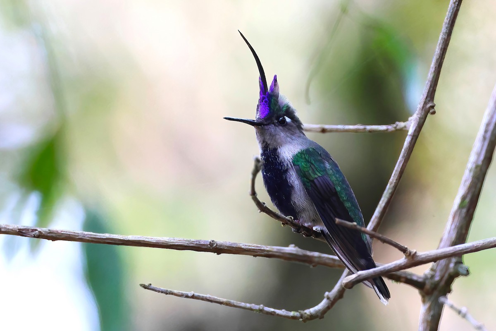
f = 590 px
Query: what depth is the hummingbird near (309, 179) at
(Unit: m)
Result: approximately 0.180 metres
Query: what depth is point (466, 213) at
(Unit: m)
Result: approximately 0.159 metres
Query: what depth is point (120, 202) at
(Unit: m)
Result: approximately 0.227 metres
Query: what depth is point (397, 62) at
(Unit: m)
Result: approximately 0.216 metres
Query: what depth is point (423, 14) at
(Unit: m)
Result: approximately 0.227 metres
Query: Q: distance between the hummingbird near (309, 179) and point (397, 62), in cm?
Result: approximately 6.6 centimetres
